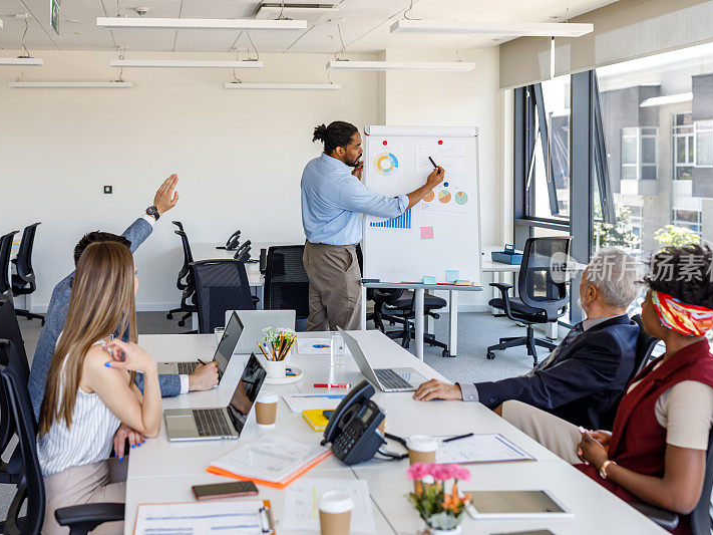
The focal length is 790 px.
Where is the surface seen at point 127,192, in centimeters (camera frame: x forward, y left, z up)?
(903, 259, 85)

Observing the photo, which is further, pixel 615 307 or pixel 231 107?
pixel 231 107

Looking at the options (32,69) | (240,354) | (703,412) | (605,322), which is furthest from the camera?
(32,69)

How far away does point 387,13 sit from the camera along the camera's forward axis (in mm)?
6727

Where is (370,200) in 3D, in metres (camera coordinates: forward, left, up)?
(4.84, -0.09, 0.41)

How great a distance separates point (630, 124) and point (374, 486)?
553cm

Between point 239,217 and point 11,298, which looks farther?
point 239,217

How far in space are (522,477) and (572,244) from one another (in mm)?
5802

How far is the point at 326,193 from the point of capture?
489 cm

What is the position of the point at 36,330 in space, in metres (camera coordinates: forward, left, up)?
(8.05, 3.23, -0.64)

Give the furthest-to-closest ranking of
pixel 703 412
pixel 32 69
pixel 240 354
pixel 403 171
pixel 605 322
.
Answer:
1. pixel 32 69
2. pixel 403 171
3. pixel 240 354
4. pixel 605 322
5. pixel 703 412

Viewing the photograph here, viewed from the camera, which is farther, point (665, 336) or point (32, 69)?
point (32, 69)

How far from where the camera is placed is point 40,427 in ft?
7.47

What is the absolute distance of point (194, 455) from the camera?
88.2 inches

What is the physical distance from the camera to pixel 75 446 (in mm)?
2263

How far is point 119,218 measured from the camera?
9067 mm

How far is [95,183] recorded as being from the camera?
9001 millimetres

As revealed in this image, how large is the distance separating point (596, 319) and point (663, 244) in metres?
3.73

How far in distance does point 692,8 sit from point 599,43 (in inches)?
49.0

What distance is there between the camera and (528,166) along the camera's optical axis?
345 inches

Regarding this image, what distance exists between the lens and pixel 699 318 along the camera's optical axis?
82.3 inches

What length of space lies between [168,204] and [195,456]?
1713 millimetres

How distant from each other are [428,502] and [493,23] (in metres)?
4.33
